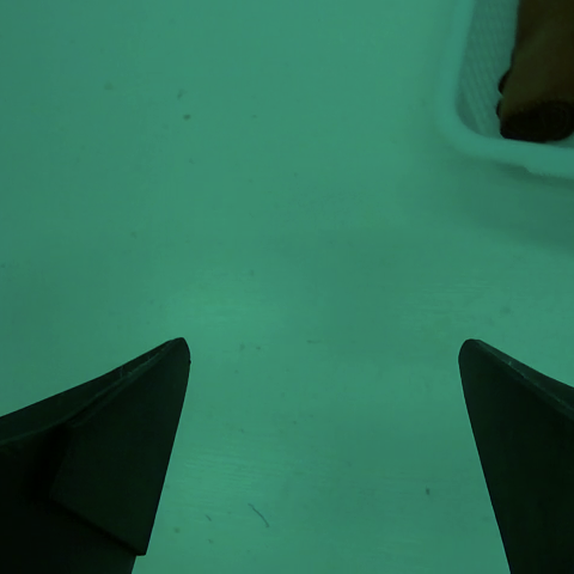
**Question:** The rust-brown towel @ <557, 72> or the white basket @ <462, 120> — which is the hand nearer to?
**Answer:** white basket

